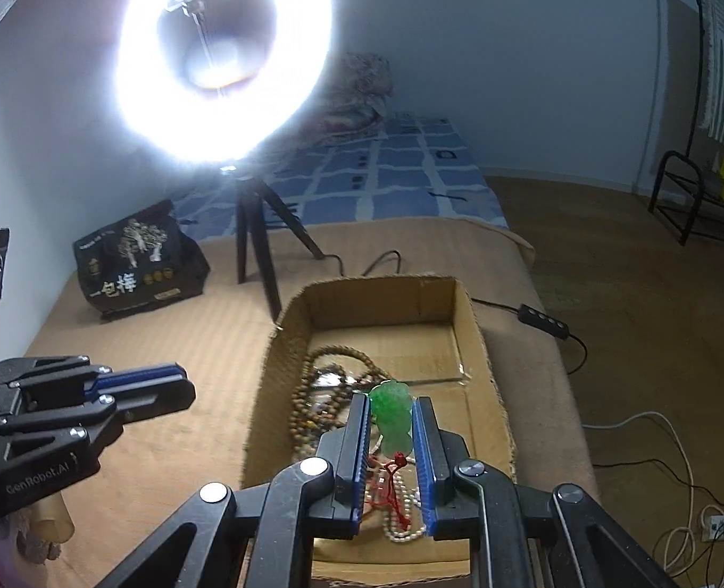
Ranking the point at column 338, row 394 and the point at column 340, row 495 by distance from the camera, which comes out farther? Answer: point at column 338, row 394
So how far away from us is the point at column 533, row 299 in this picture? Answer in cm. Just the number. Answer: 38.2
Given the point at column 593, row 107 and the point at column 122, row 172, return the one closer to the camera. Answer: point at column 122, row 172
